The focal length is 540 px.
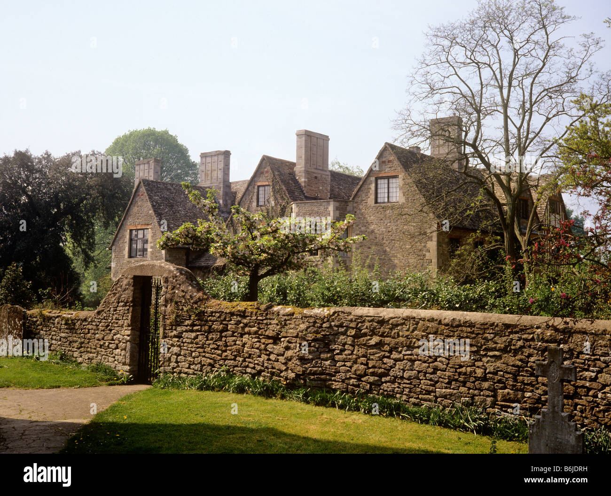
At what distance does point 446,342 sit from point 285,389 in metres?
3.16

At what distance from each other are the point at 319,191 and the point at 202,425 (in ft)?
68.7

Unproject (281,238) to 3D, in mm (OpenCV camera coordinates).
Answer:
(-555, -214, 12625)

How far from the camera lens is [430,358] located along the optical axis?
27.8 ft

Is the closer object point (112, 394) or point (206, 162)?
point (112, 394)

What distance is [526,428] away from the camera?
7.34m

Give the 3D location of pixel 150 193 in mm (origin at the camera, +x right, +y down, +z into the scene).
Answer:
(-8902, -3120, 31016)

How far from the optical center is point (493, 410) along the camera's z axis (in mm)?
7832

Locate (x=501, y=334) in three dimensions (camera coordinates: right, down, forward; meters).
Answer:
(2.83, 1.25, 7.81)

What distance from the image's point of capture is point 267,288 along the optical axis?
1462 cm

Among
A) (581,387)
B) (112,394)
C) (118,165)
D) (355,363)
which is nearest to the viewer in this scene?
(581,387)

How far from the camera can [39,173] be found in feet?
113

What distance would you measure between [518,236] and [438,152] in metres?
6.10

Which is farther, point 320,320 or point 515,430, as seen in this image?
point 320,320

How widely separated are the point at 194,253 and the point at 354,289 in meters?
18.4

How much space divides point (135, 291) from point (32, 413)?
4.09 m

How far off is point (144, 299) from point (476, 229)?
15.6m

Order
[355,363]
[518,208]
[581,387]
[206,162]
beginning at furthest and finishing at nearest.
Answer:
[206,162] > [518,208] > [355,363] > [581,387]

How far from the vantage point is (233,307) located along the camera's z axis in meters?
11.0

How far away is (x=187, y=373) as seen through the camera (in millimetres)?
11602

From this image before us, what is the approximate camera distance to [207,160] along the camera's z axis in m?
33.5

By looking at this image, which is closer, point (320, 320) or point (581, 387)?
point (581, 387)

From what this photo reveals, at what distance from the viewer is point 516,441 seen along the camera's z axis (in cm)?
729
